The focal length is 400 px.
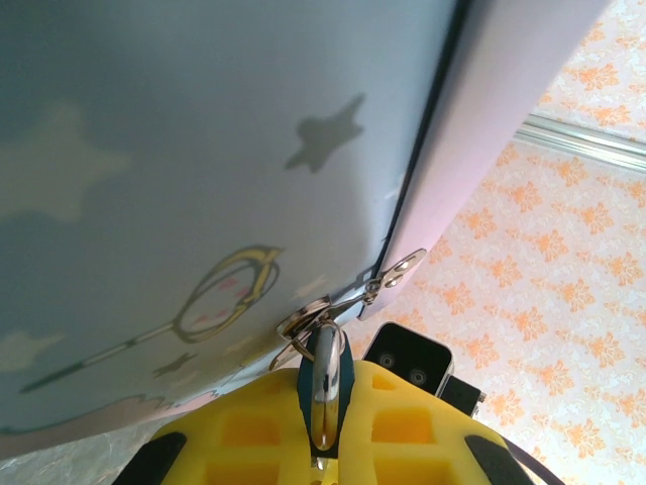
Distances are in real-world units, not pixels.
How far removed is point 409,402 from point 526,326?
68.8cm

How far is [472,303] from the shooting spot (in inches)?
26.80

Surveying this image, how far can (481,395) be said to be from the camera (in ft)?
0.662

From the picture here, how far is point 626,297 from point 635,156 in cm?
24.5

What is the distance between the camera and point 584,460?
615 mm

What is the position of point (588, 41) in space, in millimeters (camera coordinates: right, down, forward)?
(367, -273, 533)

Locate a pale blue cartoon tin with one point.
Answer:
(152, 152)

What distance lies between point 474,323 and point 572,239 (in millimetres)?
228

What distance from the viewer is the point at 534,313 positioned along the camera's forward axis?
2.191 feet

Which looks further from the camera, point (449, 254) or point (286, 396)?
point (449, 254)

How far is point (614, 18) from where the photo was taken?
492 mm

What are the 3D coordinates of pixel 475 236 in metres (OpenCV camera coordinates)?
(0.281, -0.012, 0.704)

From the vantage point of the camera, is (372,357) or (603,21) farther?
(603,21)

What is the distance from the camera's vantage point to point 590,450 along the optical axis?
2.024 feet

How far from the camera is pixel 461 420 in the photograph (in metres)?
0.067

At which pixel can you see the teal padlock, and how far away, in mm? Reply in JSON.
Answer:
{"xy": [345, 382], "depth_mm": 81}

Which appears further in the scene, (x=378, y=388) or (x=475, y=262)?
(x=475, y=262)

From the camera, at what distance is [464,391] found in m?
0.203

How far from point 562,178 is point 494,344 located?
0.324 meters
